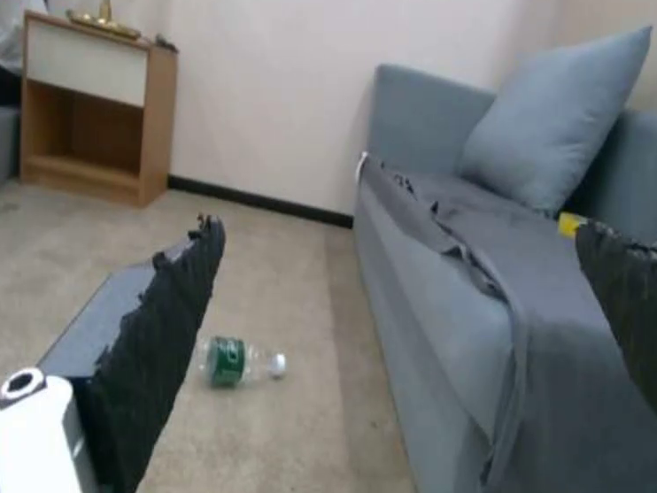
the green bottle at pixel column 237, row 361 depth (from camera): 0.82 m
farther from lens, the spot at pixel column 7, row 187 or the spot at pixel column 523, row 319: the spot at pixel column 7, row 187
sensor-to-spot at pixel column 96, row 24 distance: 1.52 m
